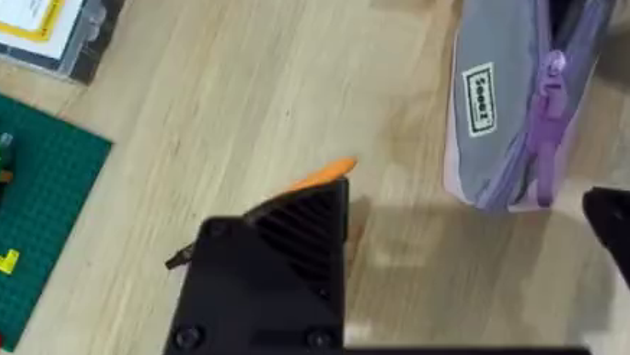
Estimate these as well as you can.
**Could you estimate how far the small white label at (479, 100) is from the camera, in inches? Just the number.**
11.3

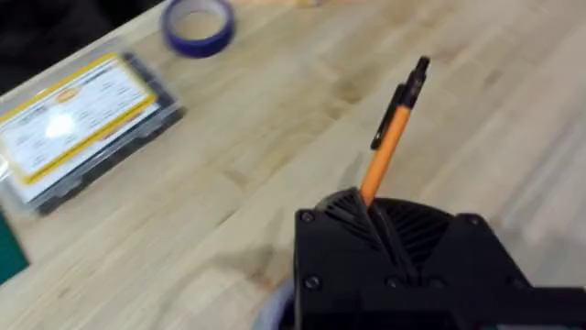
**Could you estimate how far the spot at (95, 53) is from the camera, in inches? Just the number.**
15.5

